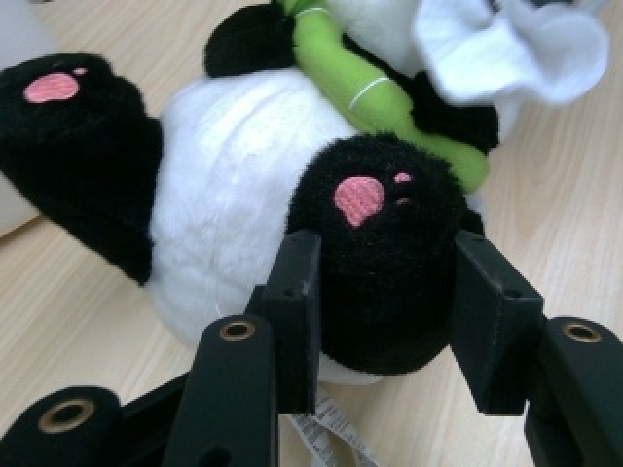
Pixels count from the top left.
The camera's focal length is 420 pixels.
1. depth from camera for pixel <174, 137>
14.6 cm.
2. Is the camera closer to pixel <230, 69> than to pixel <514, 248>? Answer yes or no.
Yes.
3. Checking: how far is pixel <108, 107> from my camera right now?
13.0 cm.
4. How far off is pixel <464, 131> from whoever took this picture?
12.9 cm.
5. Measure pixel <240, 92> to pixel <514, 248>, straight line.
15.9 cm.
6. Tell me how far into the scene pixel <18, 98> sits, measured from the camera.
12.6 cm.
